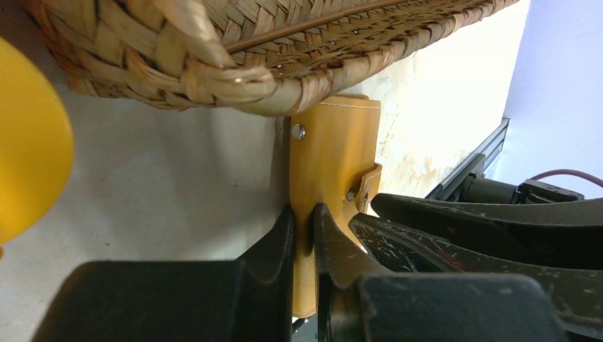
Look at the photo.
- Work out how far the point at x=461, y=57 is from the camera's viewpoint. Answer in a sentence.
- Seen from the camera, the point at x=461, y=57 lies at a depth of 30.5 centimetres.
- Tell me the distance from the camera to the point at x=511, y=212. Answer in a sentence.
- The distance from the camera to the point at x=511, y=212 is 12.7 centimetres.
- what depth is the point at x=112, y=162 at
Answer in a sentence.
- The range from the camera to the point at x=112, y=162 is 8.9 centimetres.
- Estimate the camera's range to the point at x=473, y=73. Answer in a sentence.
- From the lens, the point at x=473, y=73 is about 35.2 centimetres away.
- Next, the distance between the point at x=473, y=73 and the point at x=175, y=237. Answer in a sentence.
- The vector from the point at x=473, y=73 to the point at x=175, y=237 has a length of 36.7 centimetres.
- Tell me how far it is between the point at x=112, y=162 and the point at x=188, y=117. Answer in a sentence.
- The distance from the point at x=112, y=162 to the point at x=188, y=117 is 2.7 centimetres.
